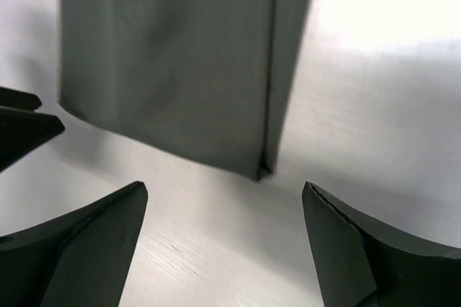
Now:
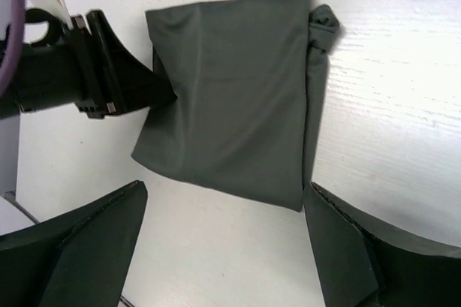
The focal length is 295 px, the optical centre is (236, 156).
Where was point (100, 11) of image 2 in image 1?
moved
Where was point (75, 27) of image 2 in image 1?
moved
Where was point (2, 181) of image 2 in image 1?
out of view
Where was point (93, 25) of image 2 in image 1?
moved
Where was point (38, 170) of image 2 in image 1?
out of view
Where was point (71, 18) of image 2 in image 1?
out of view
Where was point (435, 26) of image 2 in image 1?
out of view
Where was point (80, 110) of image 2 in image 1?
out of view
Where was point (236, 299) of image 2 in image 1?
out of view
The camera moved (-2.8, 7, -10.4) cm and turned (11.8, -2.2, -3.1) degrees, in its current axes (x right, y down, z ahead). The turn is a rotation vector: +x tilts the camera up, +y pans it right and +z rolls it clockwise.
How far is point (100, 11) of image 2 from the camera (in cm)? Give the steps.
Match in image 1: it moved, so can't triangulate
Depth ≈ 27.2 cm
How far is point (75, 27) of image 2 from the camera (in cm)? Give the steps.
Match in image 1: it moved, so can't triangulate
Depth ≈ 26.0 cm
